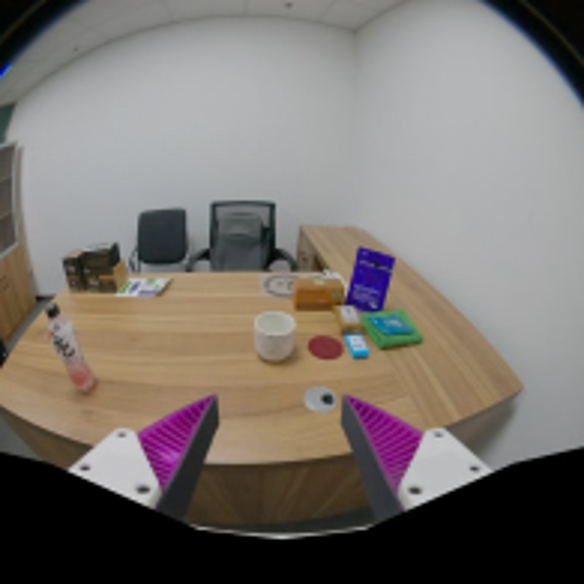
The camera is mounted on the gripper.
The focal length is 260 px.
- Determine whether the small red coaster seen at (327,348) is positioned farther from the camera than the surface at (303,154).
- Nope.
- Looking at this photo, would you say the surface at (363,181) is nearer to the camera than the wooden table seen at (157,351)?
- Nope.
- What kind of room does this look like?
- An office
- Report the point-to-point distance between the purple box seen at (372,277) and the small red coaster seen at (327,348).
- About 0.281 m.
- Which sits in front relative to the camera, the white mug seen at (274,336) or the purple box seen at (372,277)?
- The white mug.
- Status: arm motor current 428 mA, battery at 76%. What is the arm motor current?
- The arm motor current is 428 mA.
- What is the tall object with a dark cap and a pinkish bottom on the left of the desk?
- It is a bottle.
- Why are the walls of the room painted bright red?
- They aren't red; they're white.
